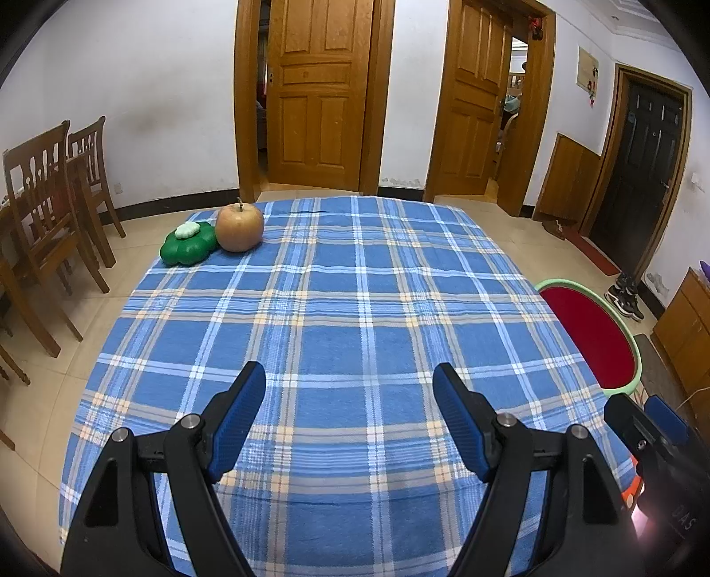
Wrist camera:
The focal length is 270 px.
sensor-to-spot at pixel (517, 251) distance (cm)	157
greater camera distance (the blue plaid cloth at (355, 333), the brown-red apple at (240, 227))	brown-red apple
the spot at pixel (382, 123) depth from viewpoint (cm)	153
